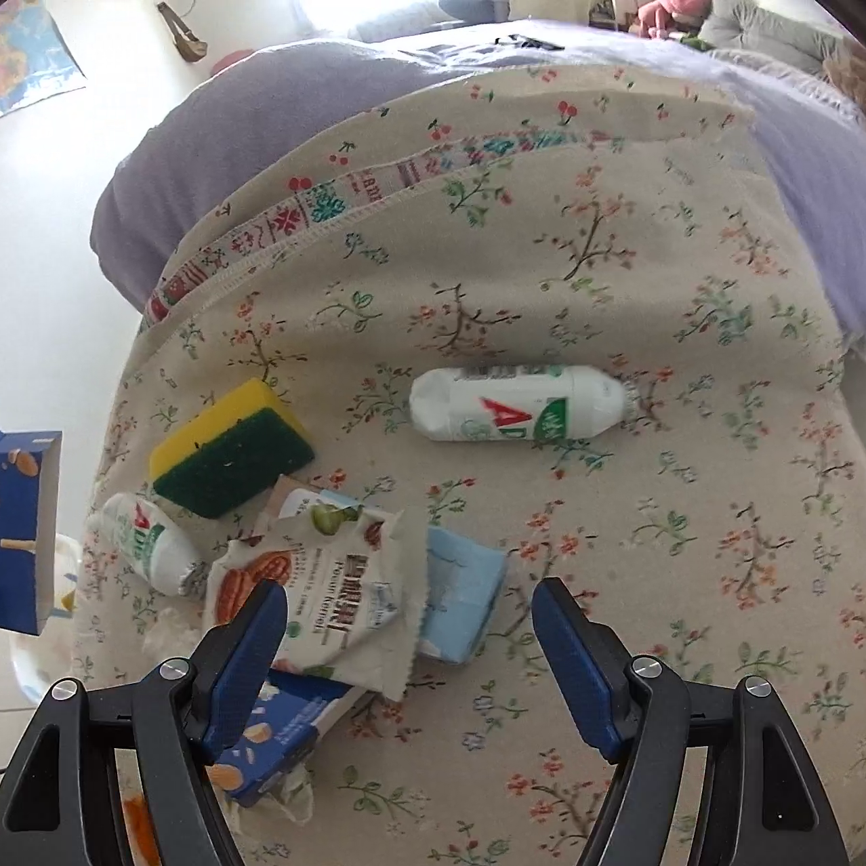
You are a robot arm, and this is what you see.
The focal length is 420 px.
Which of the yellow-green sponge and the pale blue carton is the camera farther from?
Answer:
The yellow-green sponge.
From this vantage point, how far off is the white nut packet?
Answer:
About 158 millimetres.
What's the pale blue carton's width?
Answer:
About 27 millimetres.
